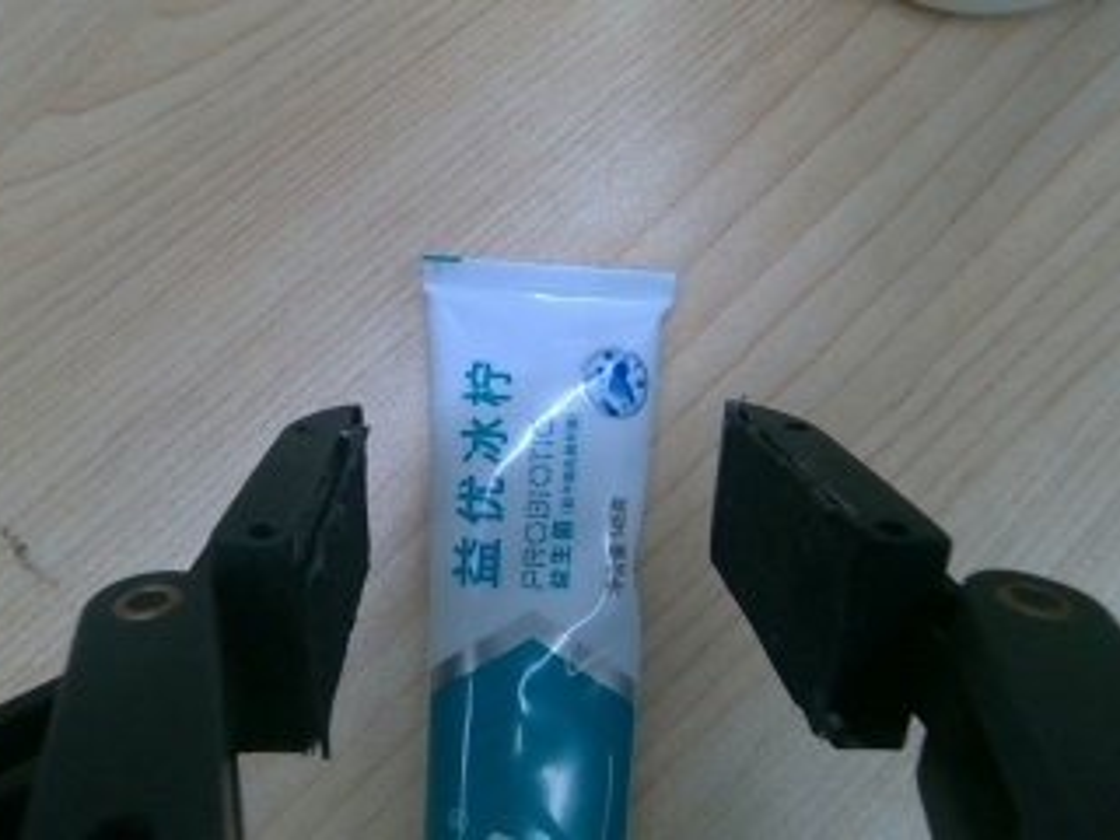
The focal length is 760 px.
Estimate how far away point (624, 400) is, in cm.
13.3
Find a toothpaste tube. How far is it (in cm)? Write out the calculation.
Pixel: (544, 330)
Edge pixels: (432, 547), (635, 547)
Apparent size = 635 − 432 = 203 px
Real size ≈ 3.5 cm
Distance from the camera = focal length × real size ÷ apparent size = 760 × 3.5 ÷ 203 = 13.1 cm
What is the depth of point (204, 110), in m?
0.154
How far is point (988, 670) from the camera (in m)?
0.061
